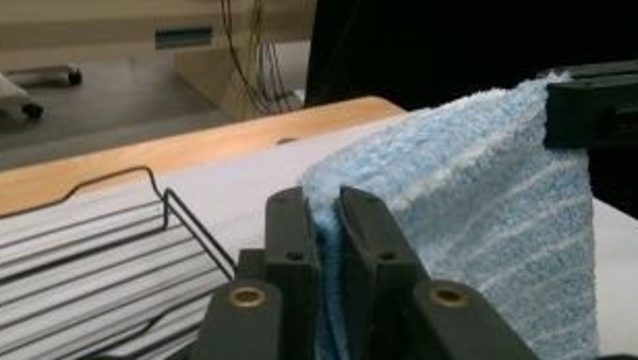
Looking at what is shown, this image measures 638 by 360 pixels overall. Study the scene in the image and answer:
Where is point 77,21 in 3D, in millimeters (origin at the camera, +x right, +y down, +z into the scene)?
(-697, -459, 1254)

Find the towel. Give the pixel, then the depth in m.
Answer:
[481,210], 0.154 m

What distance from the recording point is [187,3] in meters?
1.448

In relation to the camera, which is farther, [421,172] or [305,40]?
[305,40]

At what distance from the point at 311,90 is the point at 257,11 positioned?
0.338m

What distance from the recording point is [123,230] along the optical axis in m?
0.370

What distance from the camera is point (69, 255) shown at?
1.100 feet

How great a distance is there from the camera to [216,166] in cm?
47.9

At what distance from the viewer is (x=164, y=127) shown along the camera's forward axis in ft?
5.587

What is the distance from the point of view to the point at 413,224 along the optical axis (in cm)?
12.1

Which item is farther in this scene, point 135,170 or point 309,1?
point 309,1

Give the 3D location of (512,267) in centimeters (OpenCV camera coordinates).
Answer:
(6.8, 3.1, 16.4)

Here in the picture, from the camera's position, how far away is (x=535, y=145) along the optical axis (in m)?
0.170

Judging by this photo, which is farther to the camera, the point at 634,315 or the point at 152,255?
the point at 634,315

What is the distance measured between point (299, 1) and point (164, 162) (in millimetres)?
1377

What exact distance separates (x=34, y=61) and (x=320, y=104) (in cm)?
95.0

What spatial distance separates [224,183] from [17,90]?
59.74 inches

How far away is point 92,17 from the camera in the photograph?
1.274 metres
